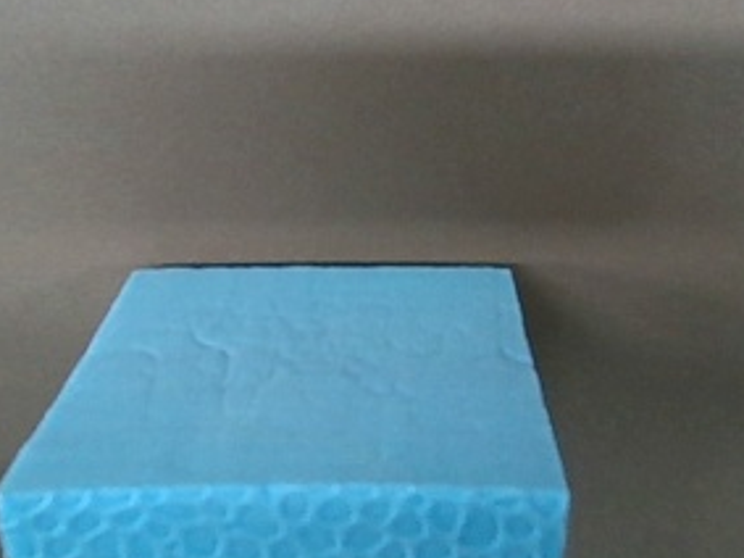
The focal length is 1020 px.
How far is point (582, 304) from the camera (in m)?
0.165
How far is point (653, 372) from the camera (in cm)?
16.9
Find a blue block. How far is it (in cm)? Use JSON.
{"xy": [282, 509], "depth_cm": 10.3}
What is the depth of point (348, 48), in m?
0.152
